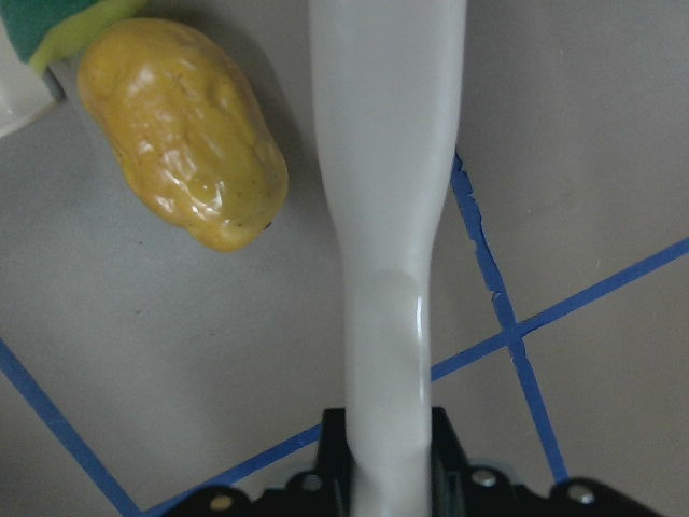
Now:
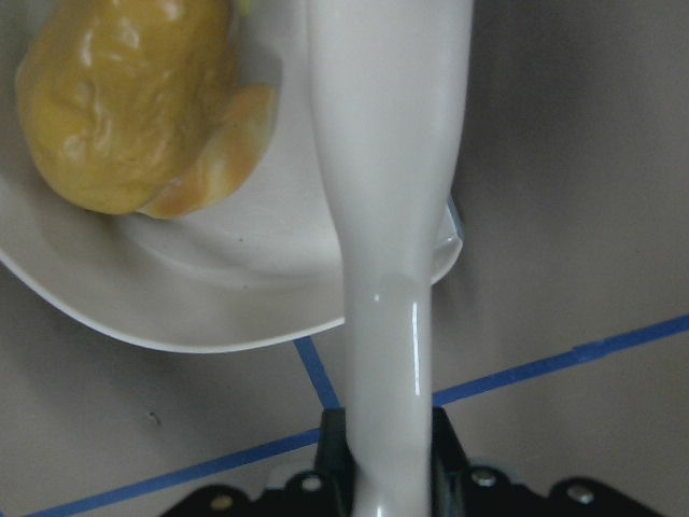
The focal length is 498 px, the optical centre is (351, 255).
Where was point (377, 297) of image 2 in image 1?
moved
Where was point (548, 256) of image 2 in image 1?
hidden
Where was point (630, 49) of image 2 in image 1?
hidden
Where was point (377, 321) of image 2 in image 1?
moved
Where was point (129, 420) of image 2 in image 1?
out of view
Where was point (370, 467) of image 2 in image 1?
moved
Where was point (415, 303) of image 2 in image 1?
moved
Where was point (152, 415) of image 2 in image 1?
out of view
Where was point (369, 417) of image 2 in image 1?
moved
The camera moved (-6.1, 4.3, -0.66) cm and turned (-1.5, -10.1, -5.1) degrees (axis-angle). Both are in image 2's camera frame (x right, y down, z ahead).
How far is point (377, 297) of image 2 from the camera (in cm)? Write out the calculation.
In image 1: it moved, so can't triangulate
Depth ≈ 13.0 cm
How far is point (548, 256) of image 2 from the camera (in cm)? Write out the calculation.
In image 1: hidden, so can't triangulate
Depth ≈ 26.6 cm
